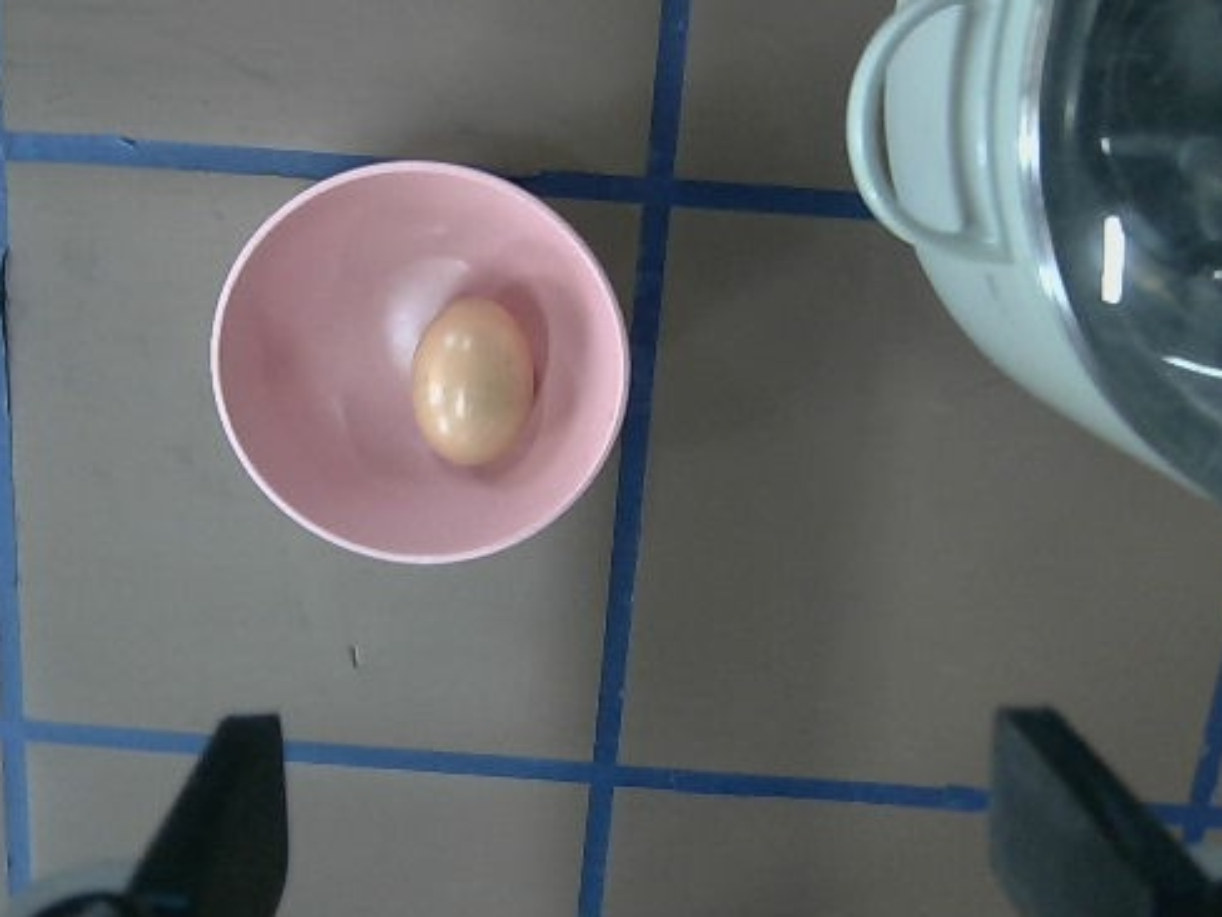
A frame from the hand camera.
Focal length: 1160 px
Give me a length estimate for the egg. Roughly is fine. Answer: 0.06 metres
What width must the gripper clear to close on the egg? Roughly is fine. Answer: 0.04 metres
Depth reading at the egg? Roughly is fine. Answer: 0.40 metres
